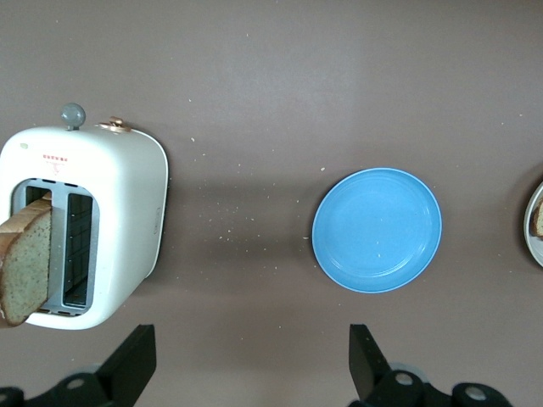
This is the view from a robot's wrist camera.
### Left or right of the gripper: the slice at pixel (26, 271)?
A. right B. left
B

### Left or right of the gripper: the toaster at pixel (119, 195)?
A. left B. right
A

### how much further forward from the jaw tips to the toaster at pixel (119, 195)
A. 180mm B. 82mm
A

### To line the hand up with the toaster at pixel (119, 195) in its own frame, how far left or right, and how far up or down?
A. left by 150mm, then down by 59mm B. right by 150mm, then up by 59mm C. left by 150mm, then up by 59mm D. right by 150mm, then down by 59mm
C

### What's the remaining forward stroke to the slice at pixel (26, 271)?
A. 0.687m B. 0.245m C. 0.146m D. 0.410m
C

